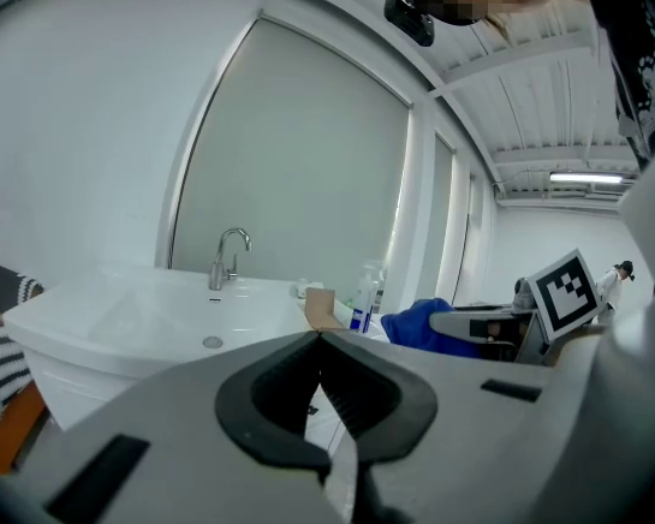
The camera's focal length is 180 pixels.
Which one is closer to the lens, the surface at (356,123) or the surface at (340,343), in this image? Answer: the surface at (340,343)
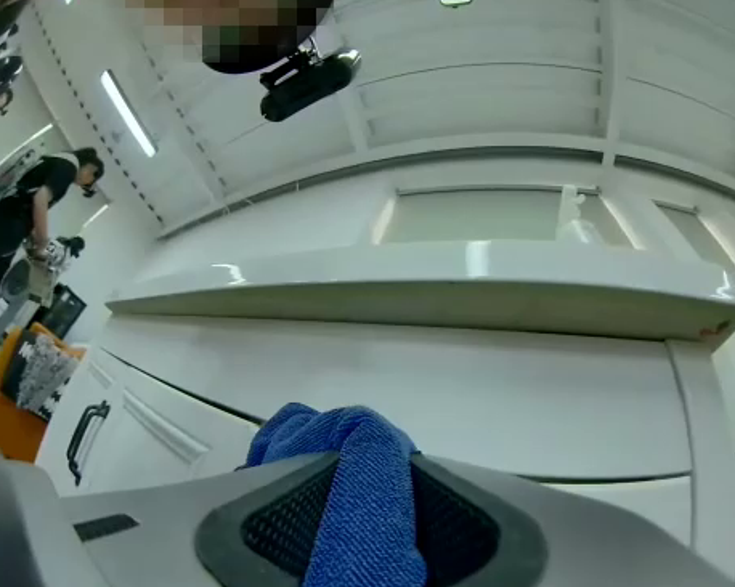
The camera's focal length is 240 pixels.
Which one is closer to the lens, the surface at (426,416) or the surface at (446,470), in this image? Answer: the surface at (446,470)
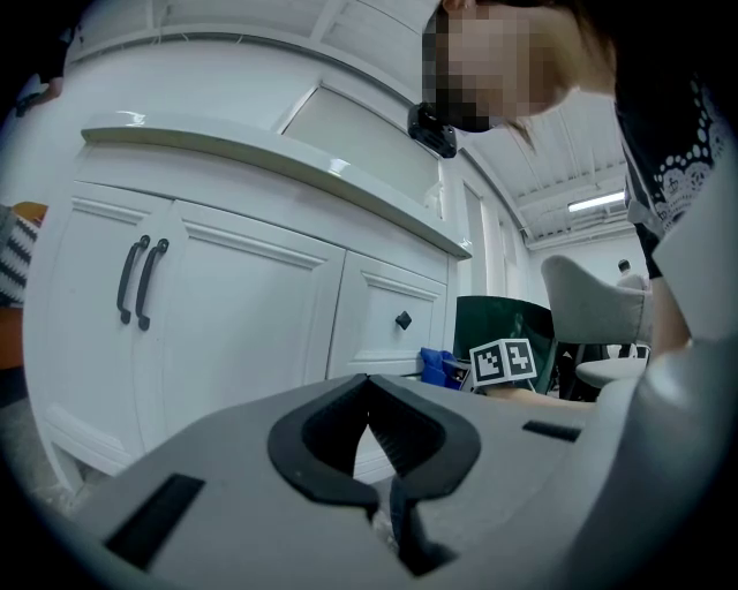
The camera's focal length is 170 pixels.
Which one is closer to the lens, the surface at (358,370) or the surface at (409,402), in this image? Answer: the surface at (409,402)
